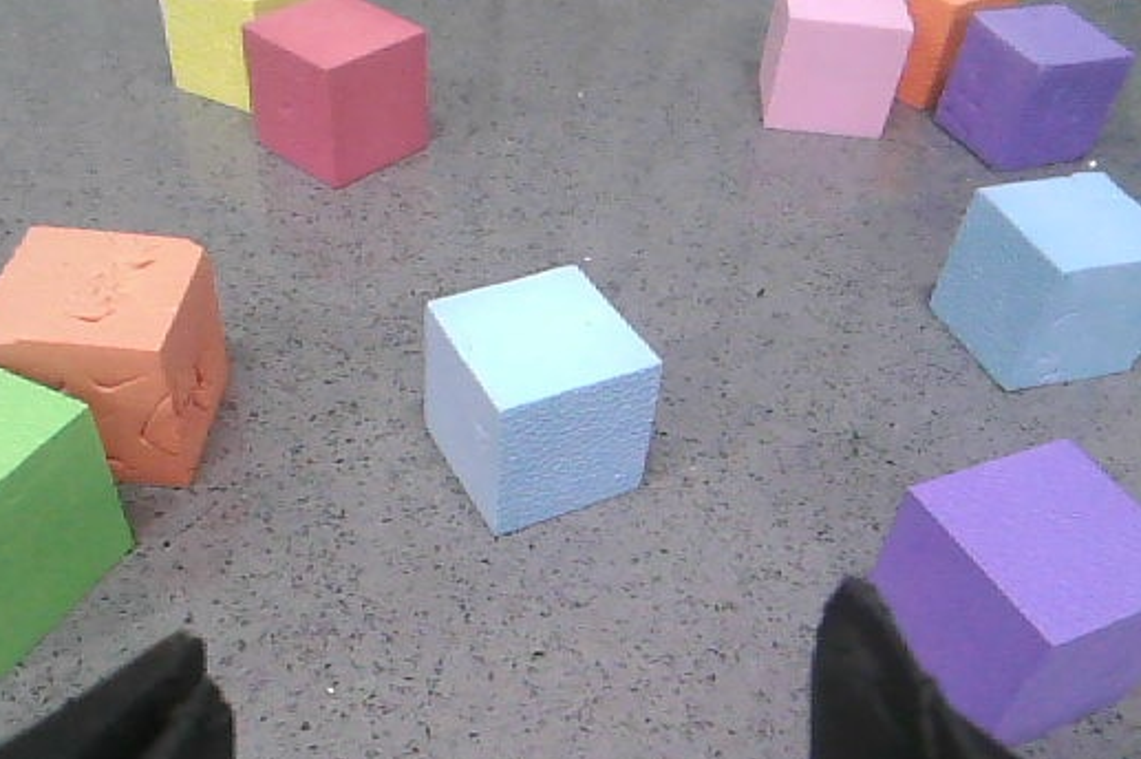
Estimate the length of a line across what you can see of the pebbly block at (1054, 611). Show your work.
Physical size ≈ 9.1 cm
Opposite edges: (921, 485), (1134, 687)
Apparent size = √((1134 - 921)² + (687 - 485)²) = 294 px
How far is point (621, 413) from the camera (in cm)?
35.5
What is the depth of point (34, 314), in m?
0.337
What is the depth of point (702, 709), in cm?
32.5
